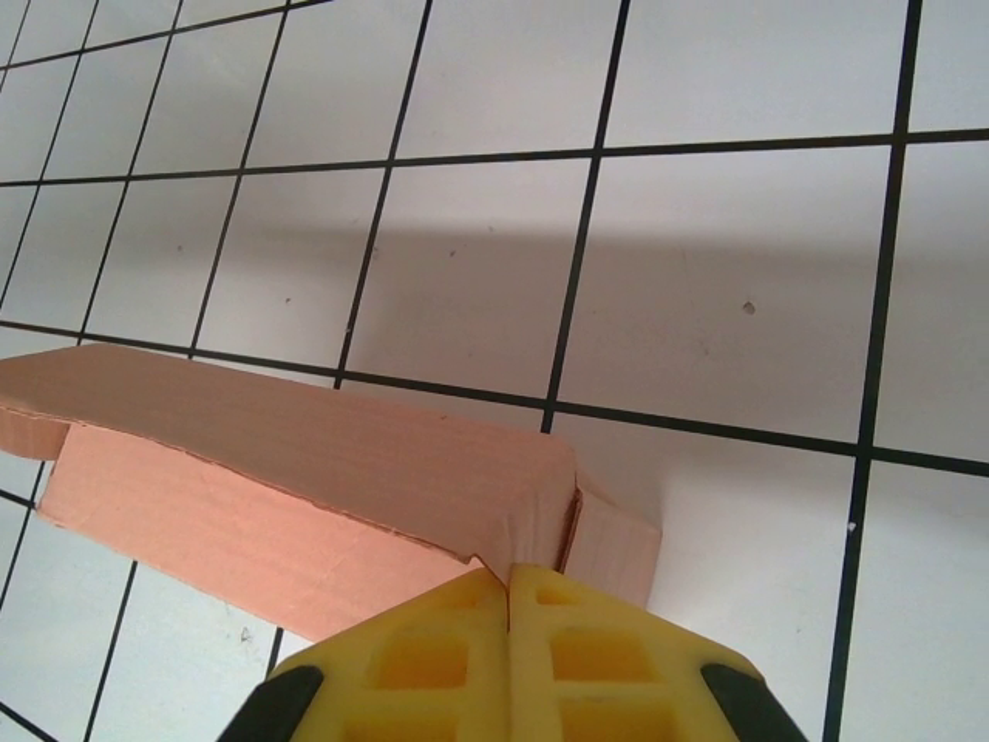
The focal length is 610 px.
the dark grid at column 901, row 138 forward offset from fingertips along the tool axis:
13.7 cm.
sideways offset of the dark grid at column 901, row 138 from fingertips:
Right 12.6 cm.
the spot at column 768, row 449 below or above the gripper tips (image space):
Above.
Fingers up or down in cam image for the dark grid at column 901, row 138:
Up.
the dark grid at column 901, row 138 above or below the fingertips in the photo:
Above.
